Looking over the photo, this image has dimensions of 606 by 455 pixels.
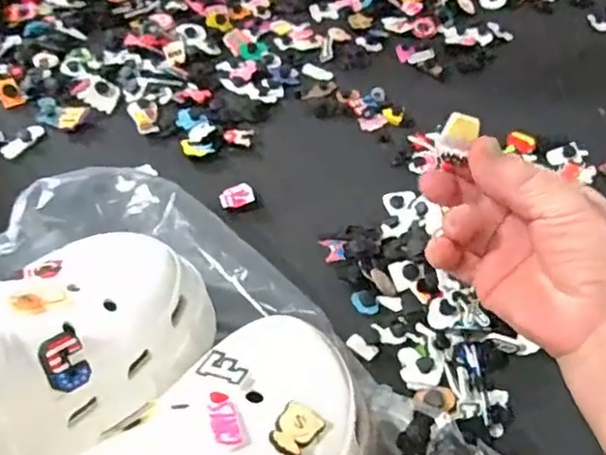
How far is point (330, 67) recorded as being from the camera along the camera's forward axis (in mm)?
631

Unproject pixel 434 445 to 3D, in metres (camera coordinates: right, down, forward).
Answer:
(0.069, 0.114, 0.307)

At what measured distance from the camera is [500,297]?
0.999ft

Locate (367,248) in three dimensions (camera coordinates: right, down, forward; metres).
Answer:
(0.048, 0.017, 0.441)

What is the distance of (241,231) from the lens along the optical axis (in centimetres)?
47.6

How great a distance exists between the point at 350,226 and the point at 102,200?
175 millimetres

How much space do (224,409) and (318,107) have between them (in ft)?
1.218

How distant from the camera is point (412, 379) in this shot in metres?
0.366

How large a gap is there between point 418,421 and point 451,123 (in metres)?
0.152

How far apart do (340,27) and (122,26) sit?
0.710 feet

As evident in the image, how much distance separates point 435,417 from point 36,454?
0.640ft

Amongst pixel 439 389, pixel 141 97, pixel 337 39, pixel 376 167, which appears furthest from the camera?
pixel 337 39

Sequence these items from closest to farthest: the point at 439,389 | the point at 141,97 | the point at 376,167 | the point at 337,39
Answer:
the point at 439,389
the point at 376,167
the point at 141,97
the point at 337,39

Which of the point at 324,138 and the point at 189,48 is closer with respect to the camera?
the point at 324,138

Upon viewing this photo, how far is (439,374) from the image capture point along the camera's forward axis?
363 millimetres

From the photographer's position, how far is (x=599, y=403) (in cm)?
27.1

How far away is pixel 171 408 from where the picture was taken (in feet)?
0.871

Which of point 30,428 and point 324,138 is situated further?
point 324,138

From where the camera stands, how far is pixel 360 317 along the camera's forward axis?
408mm

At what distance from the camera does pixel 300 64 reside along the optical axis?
0.628 meters

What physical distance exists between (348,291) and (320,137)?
179 millimetres

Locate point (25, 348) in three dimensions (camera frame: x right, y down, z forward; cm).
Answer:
(-11.8, 5.3, 27.3)

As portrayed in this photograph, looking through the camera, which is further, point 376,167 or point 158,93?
point 158,93
